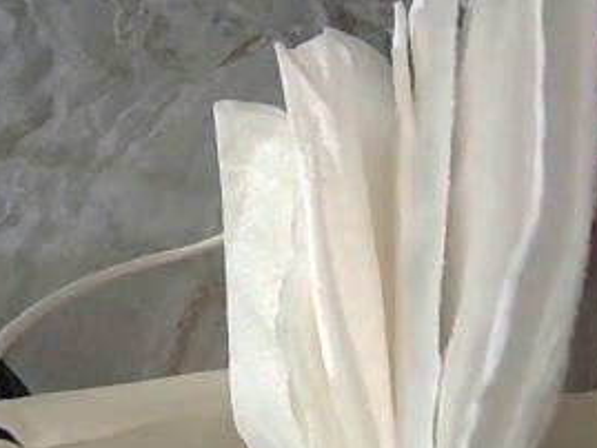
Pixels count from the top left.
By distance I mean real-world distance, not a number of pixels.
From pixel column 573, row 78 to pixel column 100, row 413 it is 15.2 cm.
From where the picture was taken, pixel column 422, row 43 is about 7.6 cm away.
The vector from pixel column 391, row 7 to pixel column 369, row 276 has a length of 64.0 cm.
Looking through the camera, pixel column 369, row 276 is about 6.8 cm away.
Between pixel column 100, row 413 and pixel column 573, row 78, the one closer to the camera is pixel column 573, row 78.
